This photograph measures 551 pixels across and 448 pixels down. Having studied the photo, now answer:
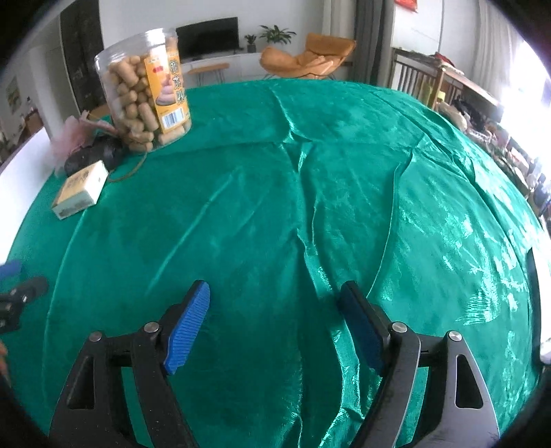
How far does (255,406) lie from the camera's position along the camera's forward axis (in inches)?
2.96

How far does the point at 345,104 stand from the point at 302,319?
1.129 feet

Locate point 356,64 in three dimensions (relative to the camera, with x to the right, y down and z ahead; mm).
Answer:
(944, -1846, 1745)

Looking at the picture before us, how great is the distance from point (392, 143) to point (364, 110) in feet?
0.38

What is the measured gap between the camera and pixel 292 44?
5.949ft

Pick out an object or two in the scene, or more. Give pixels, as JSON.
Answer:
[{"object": "tissue pack", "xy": [80, 190]}]

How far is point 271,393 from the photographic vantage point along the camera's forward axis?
80mm

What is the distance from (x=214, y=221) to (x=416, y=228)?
15.5 cm

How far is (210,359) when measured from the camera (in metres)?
0.09

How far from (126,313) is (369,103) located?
455 mm

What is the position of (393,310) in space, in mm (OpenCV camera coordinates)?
(70, 48, 103)

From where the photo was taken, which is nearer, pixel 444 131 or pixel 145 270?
pixel 145 270

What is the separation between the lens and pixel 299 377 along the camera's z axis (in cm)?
8.4

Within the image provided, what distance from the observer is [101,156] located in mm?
179

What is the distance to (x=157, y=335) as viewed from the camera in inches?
2.47

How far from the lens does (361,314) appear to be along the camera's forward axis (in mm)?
79

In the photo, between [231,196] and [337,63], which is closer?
[231,196]
